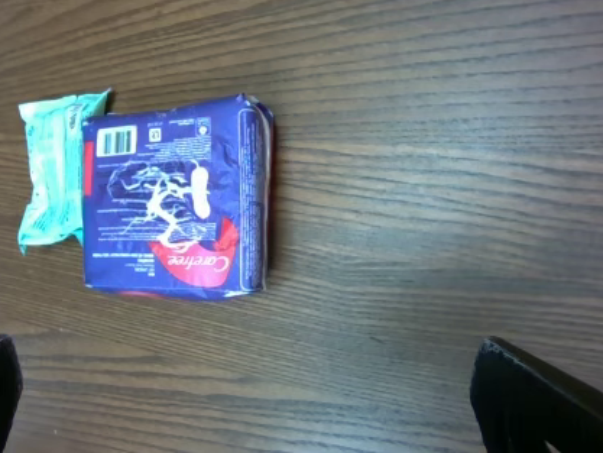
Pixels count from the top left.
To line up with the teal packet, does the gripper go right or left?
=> left
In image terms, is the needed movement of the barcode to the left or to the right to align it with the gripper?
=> right
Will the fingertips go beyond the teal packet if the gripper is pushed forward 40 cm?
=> yes
